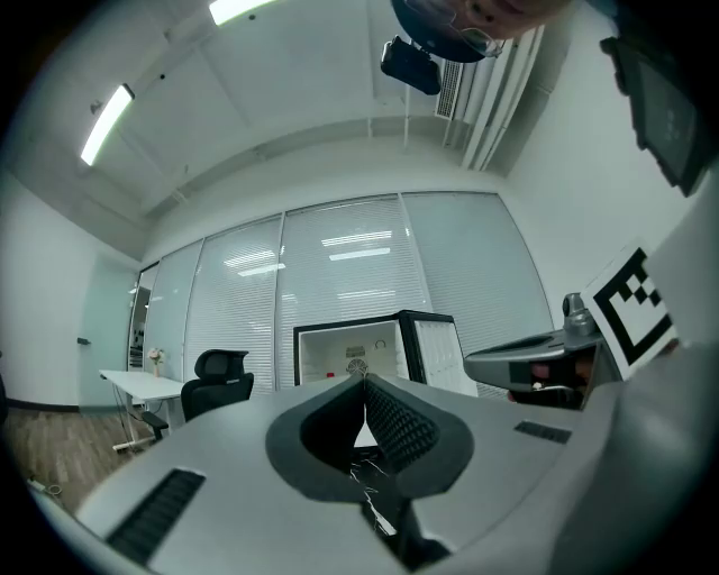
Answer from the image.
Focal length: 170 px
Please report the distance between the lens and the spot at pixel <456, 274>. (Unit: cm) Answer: 112.2 centimeters
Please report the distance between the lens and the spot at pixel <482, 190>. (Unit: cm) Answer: 134.2 centimeters
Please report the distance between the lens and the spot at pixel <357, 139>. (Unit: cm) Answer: 173.0 centimeters
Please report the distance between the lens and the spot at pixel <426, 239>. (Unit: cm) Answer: 122.4 centimeters
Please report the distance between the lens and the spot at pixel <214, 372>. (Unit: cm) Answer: 64.6 centimeters
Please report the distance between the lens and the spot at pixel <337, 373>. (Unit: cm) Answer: 73.0 centimeters
